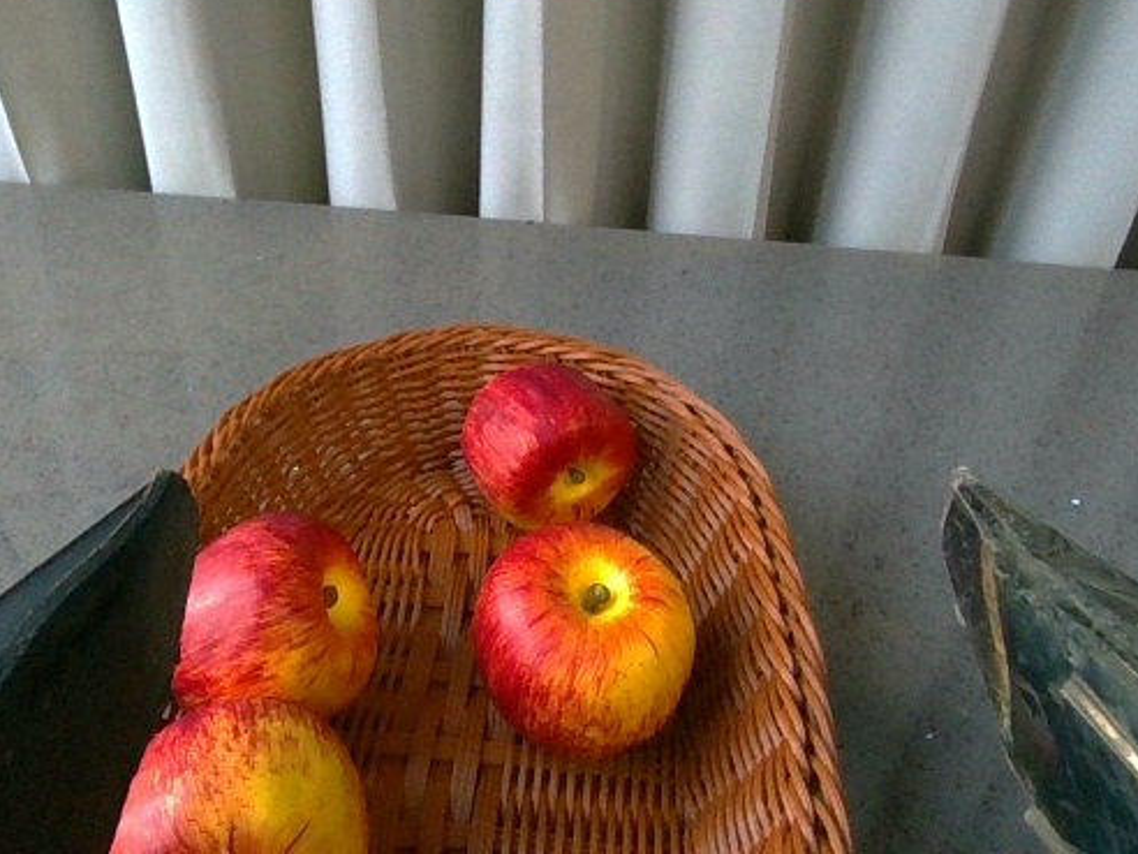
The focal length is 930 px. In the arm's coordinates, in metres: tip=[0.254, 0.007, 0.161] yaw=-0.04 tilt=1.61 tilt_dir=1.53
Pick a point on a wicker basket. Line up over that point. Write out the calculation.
Wicker basket: pixel (348, 438)
Spot straight below the gripper: below the picture
Error right in the picture ~ -0.062 m
Error up in the picture ~ 0.272 m
Picture right, in the arm's axes = (cos(yaw), sin(yaw)) = (cos(-0.04), sin(-0.04)) = (0.999, -0.040)
Picture up, in the arm's axes = (-sin(yaw), cos(yaw)) = (0.040, 0.999)
Move = error right * picture right + error up * picture up = -0.062 * (0.999, -0.040) + 0.272 * (0.040, 0.999) = (-0.051, 0.274) m
New position = tip + move = (0.254, 0.007) + (-0.051, 0.274) = (0.203, 0.281) m
Length of the move = sqrt((-0.051)**2 + 0.274**2) = 0.279 m
Lined up already (within 0.02 m)? 0.279 >= 0.02, so no
